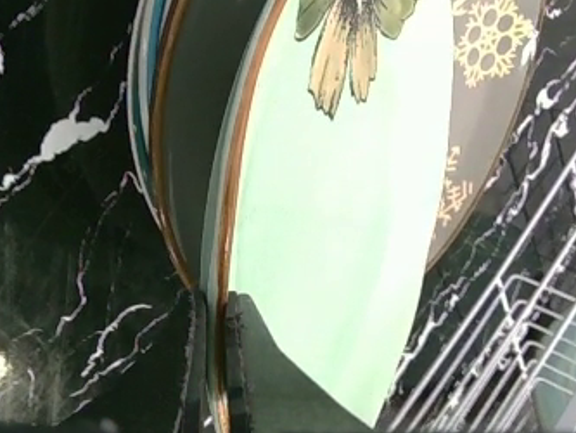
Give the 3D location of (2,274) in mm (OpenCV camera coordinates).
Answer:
(-103, 21, 234)

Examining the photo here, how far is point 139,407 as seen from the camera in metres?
0.080

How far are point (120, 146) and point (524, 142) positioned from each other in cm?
33.8

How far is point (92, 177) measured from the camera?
0.250m

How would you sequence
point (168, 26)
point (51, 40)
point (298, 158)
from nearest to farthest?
point (168, 26), point (298, 158), point (51, 40)

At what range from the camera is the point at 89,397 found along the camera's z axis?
0.278 meters

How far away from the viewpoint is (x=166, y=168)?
0.191 m

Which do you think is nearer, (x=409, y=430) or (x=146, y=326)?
(x=146, y=326)

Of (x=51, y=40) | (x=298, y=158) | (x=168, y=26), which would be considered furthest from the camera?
(x=51, y=40)

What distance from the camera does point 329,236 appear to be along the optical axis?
0.735 feet

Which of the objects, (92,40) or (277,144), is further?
(92,40)

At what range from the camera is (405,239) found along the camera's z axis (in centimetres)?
27.7

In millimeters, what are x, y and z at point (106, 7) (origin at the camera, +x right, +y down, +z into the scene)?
(-65, -74, 235)

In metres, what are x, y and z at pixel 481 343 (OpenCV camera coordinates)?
(0.150, 0.099, 0.540)

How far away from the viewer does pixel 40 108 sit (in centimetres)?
22.8

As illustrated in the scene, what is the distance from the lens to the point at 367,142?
237mm

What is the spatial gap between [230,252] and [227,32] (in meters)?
0.077

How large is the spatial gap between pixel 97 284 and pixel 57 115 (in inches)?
2.81

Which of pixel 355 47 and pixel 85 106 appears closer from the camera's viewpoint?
pixel 355 47

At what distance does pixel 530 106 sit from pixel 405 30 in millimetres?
281

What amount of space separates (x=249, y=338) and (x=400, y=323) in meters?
0.184

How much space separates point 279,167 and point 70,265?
4.31 inches

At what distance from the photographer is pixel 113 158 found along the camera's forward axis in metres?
0.255
